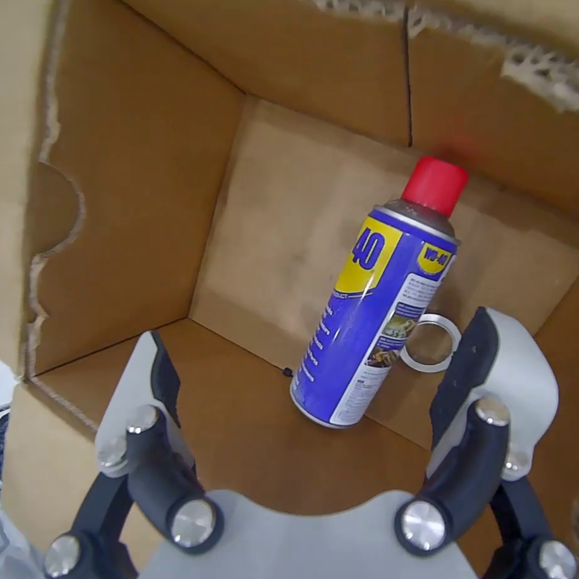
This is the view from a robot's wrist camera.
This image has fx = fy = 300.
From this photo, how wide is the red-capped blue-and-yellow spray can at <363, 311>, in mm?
Roughly 61 millimeters
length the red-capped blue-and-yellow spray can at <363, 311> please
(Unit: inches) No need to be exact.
Roughly 7 inches
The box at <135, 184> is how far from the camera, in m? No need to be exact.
Roughly 0.19 meters
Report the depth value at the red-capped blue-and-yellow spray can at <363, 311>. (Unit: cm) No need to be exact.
Roughly 19 centimeters
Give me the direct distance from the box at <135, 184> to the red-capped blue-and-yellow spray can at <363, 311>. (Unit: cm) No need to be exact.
Roughly 17 centimeters
